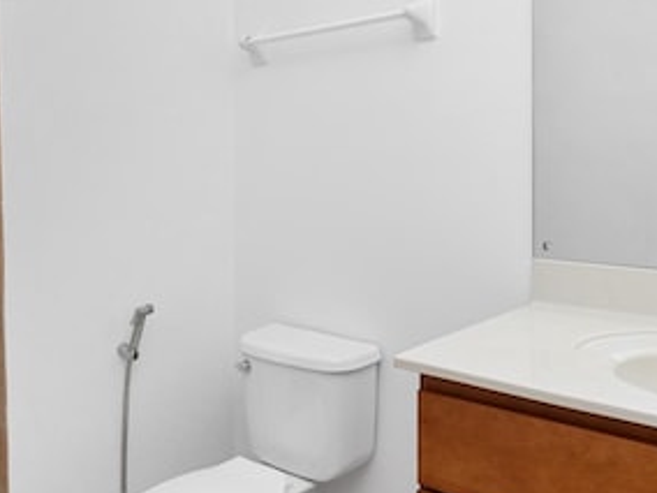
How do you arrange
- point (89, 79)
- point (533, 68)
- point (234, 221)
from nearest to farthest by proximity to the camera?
point (533, 68) < point (89, 79) < point (234, 221)

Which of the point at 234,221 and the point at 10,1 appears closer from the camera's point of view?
the point at 10,1

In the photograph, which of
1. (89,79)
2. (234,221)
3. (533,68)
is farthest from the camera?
(234,221)

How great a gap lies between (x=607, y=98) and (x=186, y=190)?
1177 millimetres

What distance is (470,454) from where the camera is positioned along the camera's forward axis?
1.11 meters

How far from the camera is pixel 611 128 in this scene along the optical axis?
1436 mm

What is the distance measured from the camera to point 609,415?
3.13ft

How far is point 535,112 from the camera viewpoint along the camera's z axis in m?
1.51

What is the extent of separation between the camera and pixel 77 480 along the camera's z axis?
190cm

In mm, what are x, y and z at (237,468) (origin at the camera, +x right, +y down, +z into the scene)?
(-215, 524, 1817)

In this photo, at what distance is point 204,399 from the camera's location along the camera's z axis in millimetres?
2190

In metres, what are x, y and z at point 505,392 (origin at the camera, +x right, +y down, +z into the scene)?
(0.26, 0.21, 1.05)

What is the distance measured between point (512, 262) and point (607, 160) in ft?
1.00

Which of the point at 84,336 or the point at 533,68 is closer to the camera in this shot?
the point at 533,68

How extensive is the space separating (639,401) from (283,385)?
105cm

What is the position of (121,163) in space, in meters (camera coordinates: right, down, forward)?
(-0.54, -0.23, 1.90)

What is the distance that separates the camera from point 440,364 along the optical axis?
3.71 ft

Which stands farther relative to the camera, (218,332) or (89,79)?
(218,332)

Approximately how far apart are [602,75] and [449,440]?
0.81m

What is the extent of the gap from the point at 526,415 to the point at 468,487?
160mm

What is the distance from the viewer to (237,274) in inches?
86.9

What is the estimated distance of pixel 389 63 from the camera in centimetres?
174

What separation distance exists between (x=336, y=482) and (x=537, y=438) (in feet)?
3.47
